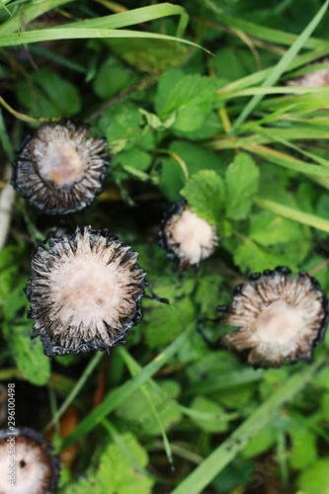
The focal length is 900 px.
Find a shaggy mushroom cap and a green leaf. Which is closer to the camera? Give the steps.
Shaggy mushroom cap: pixel (84, 292), depth ≈ 34.6 cm
Green leaf: pixel (241, 186), depth ≈ 40.3 cm
Compare the depths: 34.6 < 40.3
Closer: shaggy mushroom cap
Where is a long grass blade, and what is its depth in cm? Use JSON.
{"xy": [126, 389], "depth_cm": 41.8}
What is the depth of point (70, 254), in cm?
34.8
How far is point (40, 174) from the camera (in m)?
0.378
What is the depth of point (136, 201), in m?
0.454
